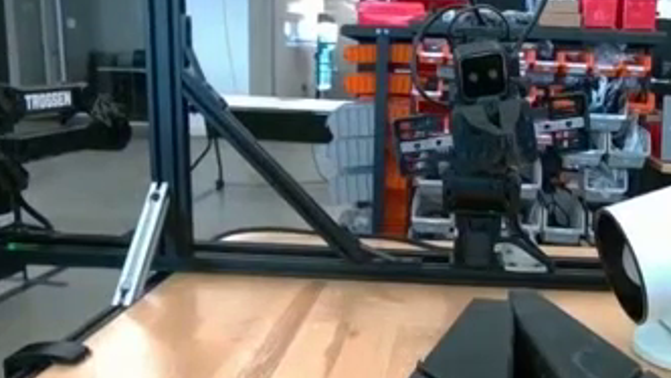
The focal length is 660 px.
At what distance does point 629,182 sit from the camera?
82.96 inches

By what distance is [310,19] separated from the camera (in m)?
4.888

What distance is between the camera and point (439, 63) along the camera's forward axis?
2.350 metres

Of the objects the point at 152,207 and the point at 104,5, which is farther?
the point at 104,5

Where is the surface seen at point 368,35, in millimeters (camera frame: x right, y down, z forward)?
(134, -577, 2489)

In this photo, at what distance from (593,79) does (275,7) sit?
3216 mm

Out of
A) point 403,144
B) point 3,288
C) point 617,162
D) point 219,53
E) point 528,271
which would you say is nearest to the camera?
point 403,144

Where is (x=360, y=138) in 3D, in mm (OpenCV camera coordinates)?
(112, -203, 2667)

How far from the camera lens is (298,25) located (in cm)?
490.3

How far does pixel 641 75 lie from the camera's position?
6.758ft

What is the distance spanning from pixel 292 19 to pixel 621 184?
331.7 cm

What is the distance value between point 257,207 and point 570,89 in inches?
68.89

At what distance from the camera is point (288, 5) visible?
16.060 feet

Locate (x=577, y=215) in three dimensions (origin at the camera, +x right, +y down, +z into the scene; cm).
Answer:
(83.6, 9.0, 217.0)

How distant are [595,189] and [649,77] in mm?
418

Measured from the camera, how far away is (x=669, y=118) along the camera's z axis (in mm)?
2045

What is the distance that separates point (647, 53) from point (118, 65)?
3882mm

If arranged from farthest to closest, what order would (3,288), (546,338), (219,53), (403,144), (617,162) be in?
(219,53), (3,288), (617,162), (403,144), (546,338)

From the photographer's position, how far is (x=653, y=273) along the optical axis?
1.622 ft

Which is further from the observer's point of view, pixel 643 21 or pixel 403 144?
pixel 643 21

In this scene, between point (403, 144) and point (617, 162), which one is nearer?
point (403, 144)

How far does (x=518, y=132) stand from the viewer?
1.863 feet

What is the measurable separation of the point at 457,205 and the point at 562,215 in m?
1.580
